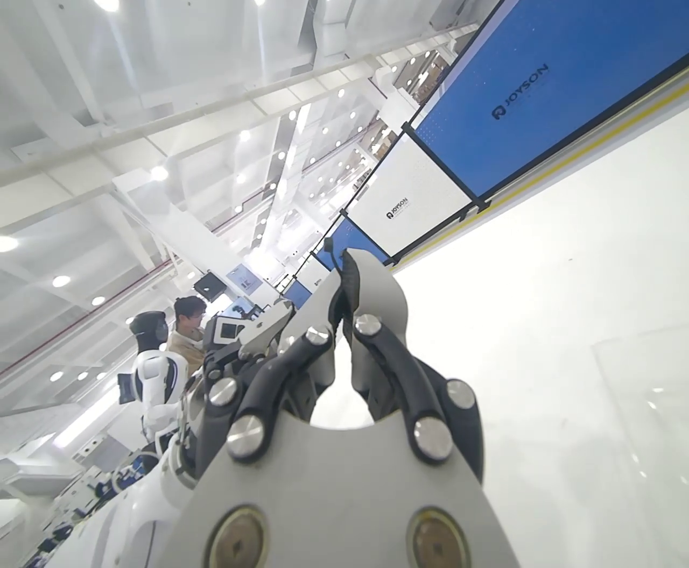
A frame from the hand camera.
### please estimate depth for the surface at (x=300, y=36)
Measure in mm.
Estimated at 4737 millimetres.

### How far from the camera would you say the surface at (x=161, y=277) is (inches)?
Its depth is about 200.1 inches.

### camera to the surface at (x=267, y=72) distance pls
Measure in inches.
I'd say 186.1 inches.

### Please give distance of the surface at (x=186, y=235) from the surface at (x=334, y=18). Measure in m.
Approximately 5.049 metres.

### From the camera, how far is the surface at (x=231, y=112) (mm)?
I'd estimate 4420 millimetres.

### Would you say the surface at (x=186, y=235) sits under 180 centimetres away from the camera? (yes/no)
no

